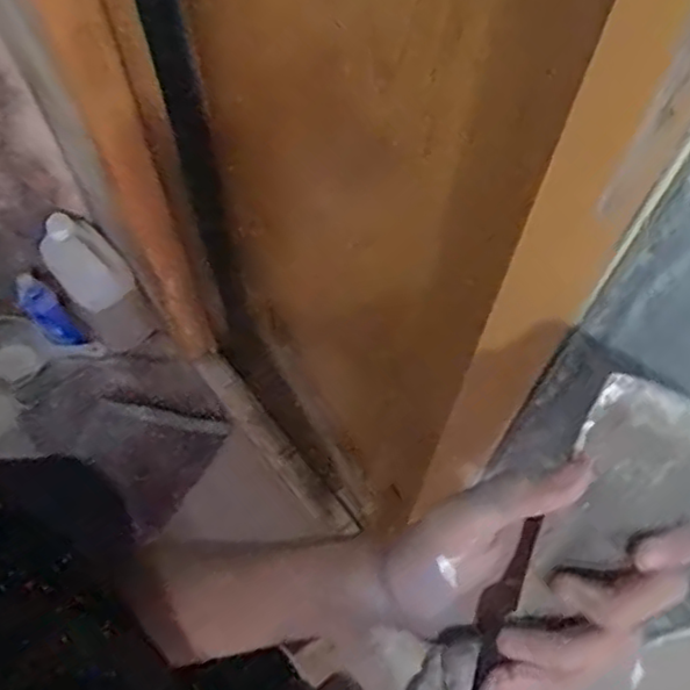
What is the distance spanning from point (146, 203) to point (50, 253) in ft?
0.701

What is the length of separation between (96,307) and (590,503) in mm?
1332

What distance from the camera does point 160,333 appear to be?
1552 mm

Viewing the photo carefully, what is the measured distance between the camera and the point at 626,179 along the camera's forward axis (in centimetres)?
24.3

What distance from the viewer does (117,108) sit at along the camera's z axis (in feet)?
3.888

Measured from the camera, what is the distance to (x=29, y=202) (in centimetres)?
130.5

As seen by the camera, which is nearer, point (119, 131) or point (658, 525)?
point (658, 525)

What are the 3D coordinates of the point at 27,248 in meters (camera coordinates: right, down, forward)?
(-0.571, -0.174, 1.373)

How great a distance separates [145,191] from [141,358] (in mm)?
397

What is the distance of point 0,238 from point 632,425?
1.302m

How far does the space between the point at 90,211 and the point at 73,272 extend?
131 millimetres

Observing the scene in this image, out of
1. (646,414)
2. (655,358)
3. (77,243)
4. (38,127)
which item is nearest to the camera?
(646,414)

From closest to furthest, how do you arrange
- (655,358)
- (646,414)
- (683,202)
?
(683,202)
(646,414)
(655,358)

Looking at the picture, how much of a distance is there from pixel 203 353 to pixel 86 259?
0.285m

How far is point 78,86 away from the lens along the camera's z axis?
3.759 feet

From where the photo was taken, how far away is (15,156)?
3.996 ft

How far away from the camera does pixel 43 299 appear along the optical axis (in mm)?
1436

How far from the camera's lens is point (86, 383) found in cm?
157.8

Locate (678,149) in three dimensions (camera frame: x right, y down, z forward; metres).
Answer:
(0.098, -0.058, 0.222)

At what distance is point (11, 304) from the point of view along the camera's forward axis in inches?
56.30

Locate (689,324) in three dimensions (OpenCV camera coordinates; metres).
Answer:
(0.120, -0.007, 0.260)

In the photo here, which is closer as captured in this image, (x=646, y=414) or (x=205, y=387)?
(x=646, y=414)
